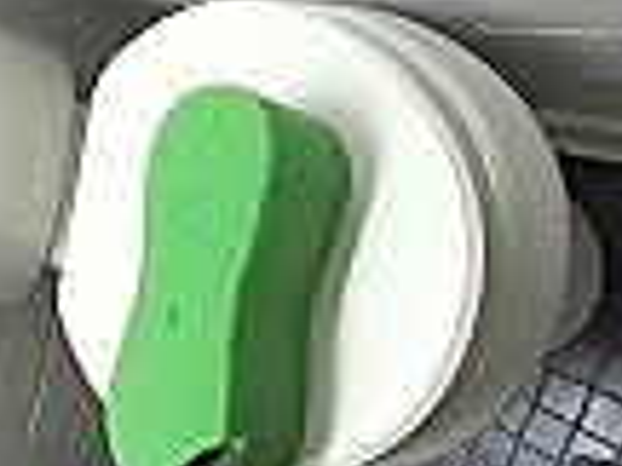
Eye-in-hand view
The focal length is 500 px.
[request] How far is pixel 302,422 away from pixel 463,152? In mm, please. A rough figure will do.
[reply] Roughly 170 mm in a straight line.
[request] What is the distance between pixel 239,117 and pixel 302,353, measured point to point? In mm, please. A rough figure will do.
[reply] Estimated: 133 mm.
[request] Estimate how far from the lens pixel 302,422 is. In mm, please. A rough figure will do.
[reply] Maybe 277 mm.
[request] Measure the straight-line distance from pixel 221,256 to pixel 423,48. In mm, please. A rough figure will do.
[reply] Roughly 171 mm in a straight line.
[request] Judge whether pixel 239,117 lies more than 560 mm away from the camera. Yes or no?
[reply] no
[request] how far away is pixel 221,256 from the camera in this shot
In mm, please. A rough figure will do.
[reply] About 261 mm.
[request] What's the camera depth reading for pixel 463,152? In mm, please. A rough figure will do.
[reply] Maybe 257 mm.
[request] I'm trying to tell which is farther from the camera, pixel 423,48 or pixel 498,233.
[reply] My answer is pixel 423,48.
